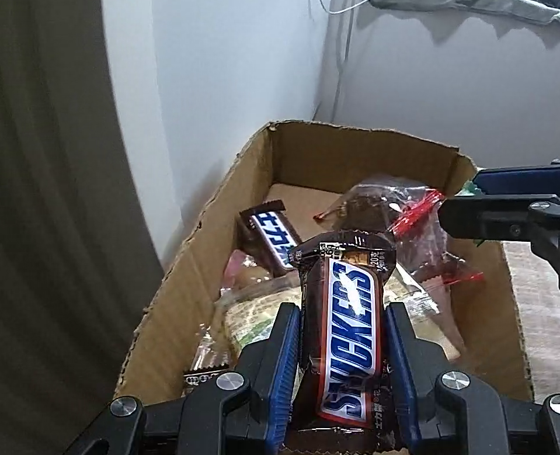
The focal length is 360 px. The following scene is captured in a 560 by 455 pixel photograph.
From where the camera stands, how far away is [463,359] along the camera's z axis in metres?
0.179

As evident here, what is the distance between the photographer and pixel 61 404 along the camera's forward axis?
0.856 ft

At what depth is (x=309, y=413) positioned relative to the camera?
95mm

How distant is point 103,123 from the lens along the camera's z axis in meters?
0.131

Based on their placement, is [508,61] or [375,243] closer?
[375,243]

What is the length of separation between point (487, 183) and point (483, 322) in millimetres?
78

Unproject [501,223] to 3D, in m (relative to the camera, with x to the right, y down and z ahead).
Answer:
(0.080, -0.001, 0.113)

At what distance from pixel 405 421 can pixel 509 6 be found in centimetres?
76.9

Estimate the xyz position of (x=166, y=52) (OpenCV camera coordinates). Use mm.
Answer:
(-61, -87, 162)

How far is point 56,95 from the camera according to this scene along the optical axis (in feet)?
0.421

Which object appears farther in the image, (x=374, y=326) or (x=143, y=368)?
(x=143, y=368)

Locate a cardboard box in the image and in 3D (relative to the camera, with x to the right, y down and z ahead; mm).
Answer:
(174,300), at (-52, 35, 169)

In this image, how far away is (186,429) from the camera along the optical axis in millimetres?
64

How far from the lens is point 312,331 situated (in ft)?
0.354

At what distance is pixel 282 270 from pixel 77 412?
269 millimetres

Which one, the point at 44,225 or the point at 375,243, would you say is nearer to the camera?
the point at 375,243

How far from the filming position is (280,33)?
0.353 m

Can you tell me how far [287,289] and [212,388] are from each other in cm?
11.2
